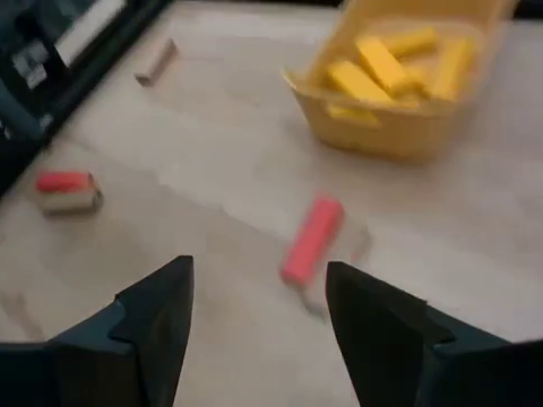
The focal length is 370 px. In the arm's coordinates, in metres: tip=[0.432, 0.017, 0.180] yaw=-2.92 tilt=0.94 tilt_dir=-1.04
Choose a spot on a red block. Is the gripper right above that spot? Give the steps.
Red block: pixel (311, 240)
Spot straight below the gripper: (343, 354)
Error right in the image ≈ -0.011 m
Error up in the image ≈ 0.088 m
Image right, in the arm's axes = (cos(yaw), sin(yaw)) = (cos(-2.92), sin(-2.92)) = (-0.976, -0.220)
Image up, in the arm's axes = (-sin(yaw), cos(yaw)) = (0.220, -0.976)
Move = error right × image right + error up × image up = -0.011 × (-0.976, -0.220) + 0.088 × (0.220, -0.976) = (0.030, -0.083) m
Goal = tip + move = (0.432, 0.017) + (0.030, -0.083) = (0.462, -0.066) m
Length of the move = √(0.030² + (-0.083)²) = 0.088 m
Lined up (within 0.02 m)? 0.088 ≥ 0.02, so no
